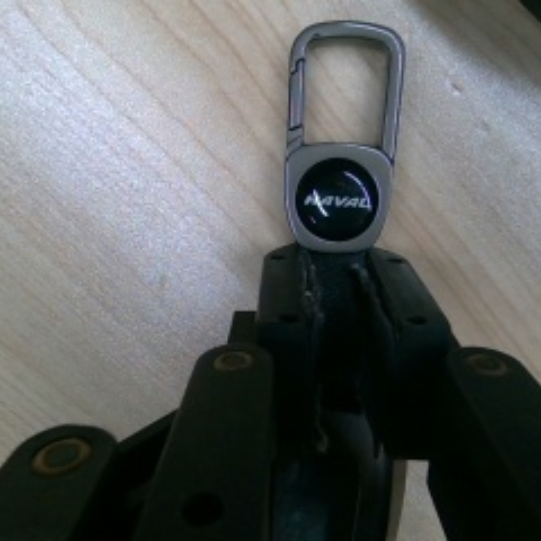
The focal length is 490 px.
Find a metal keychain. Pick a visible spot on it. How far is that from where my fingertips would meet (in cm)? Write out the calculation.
Where the fingertips would meet: pixel (330, 298), depth ≈ 11.2 cm
Metal keychain: pixel (336, 172), depth ≈ 7.8 cm
Forward = object depth - fingertip depth = 7.8 - 11.2 = -3.4 cm
Right of the fingertips ≈ -0.2 cm
Down from the fingertips ≈ -2.2 cm
Distance = √(forward² + right² + down²) = √((-3.4)² + (-0.2)² + (-2.2)²) = 4.1 cm
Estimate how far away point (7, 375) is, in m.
0.115
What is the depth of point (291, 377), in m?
0.071
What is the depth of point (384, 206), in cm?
7.9
